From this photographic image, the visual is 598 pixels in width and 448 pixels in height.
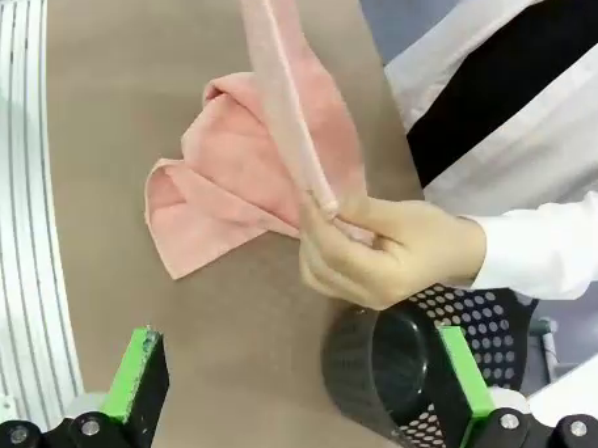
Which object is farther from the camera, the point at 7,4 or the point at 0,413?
the point at 7,4

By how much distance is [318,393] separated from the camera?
2.166ft

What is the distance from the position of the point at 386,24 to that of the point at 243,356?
1926 millimetres

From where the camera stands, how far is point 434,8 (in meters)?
2.264

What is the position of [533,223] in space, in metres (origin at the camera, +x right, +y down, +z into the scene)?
(0.224, 0.000, 0.417)

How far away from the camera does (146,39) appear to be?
0.707 metres

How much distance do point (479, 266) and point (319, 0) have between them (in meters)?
0.664

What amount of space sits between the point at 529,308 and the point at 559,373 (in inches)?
68.86

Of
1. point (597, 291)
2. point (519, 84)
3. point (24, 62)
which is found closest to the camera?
point (519, 84)

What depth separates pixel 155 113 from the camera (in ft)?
2.237

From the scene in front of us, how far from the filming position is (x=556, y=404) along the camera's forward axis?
2.683 ft

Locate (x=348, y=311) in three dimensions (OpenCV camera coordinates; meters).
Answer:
(0.075, 0.132, 0.707)

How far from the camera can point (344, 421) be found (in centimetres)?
66.3

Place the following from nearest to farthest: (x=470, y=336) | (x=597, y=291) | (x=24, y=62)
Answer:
(x=470, y=336)
(x=24, y=62)
(x=597, y=291)

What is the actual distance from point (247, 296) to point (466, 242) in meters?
0.365

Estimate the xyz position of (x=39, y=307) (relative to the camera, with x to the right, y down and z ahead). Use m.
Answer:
(-0.415, 0.136, 0.677)

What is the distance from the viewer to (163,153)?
672 mm

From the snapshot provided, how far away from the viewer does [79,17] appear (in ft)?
2.221

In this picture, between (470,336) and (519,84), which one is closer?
(519,84)

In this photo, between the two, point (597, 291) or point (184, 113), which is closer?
point (184, 113)

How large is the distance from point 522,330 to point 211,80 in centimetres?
59.2

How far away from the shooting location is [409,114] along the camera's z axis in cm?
80.9

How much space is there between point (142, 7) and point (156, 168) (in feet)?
1.020
